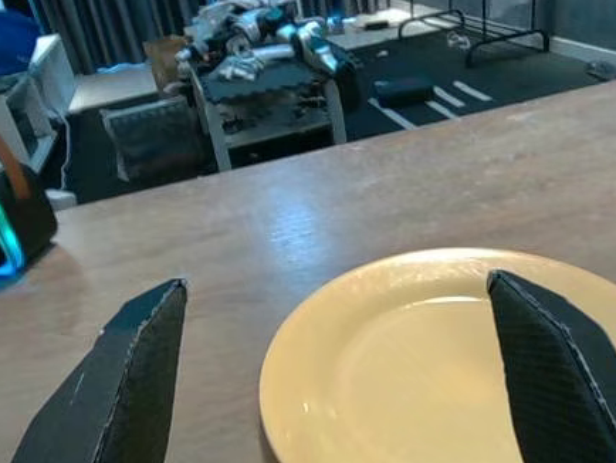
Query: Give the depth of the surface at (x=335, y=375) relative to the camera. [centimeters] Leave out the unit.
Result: 30.9
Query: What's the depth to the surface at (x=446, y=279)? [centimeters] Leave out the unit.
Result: 36.1
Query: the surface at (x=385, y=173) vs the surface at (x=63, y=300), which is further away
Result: surface at (x=385, y=173)
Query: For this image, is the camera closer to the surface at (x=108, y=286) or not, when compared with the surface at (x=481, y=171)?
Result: yes
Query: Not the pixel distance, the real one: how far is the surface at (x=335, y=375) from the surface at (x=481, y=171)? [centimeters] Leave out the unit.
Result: 28.7
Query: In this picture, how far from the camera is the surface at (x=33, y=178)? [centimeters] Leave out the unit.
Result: 50.5
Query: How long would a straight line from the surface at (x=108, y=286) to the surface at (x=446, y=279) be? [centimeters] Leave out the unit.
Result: 25.7
